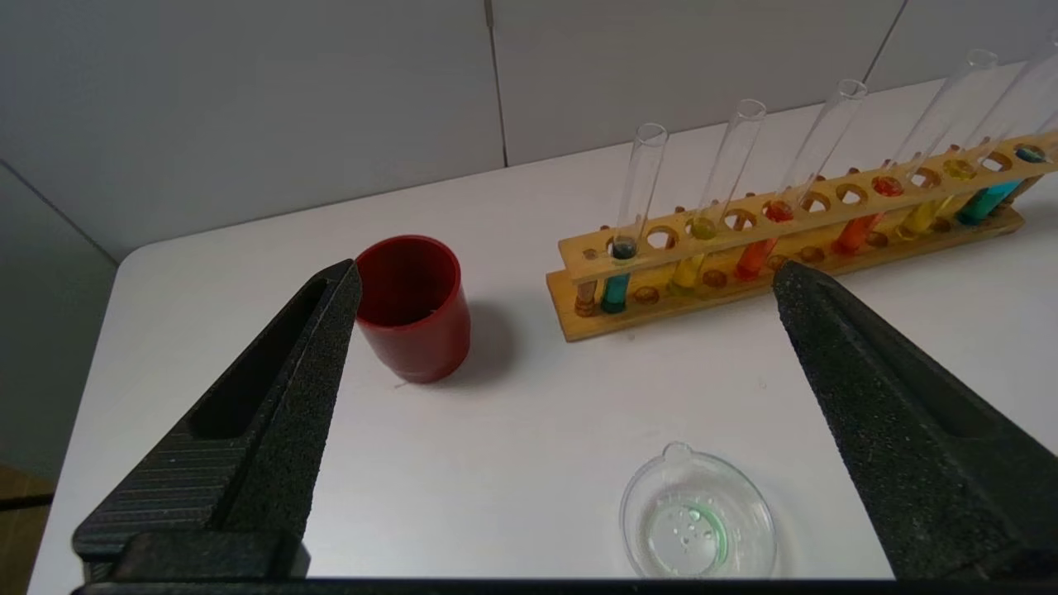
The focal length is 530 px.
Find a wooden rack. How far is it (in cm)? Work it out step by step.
Pixel: (648, 286)
Edges: (551, 294), (1044, 174)
Span in the image = √((1044 − 551)² + (294 − 174)²) = 507 px
Physical span ≈ 39.1 cm
Distance from the camera = focal length × physical span / span in the image = 530 × 39.1 / 507 = 40.9 cm
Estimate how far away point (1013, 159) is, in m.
0.406
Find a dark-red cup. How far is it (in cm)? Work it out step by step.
Pixel: (409, 307)
Edges: (413, 235), (413, 382)
Span in the image = 382 − 235 = 147 px
Physical span ≈ 11.0 cm
Distance from the camera = focal length × physical span / span in the image = 530 × 11.0 / 147 = 39.7 cm
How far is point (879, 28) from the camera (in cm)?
53.7
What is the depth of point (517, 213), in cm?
52.6
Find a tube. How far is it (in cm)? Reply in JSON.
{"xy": [744, 125], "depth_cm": 29.8}
